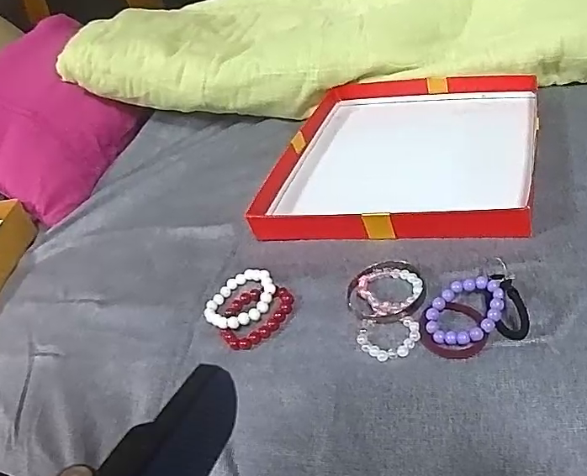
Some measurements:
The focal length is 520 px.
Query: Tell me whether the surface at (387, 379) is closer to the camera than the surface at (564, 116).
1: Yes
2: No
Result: 1: Yes
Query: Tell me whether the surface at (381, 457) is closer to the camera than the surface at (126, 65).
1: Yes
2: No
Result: 1: Yes
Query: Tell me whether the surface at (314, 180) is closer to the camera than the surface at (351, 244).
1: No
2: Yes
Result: 1: No
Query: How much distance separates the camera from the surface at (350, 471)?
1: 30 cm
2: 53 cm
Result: 1: 30 cm
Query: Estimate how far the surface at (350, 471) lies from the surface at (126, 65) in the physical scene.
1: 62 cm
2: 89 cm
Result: 1: 62 cm
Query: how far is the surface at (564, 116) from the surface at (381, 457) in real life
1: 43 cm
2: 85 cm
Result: 1: 43 cm
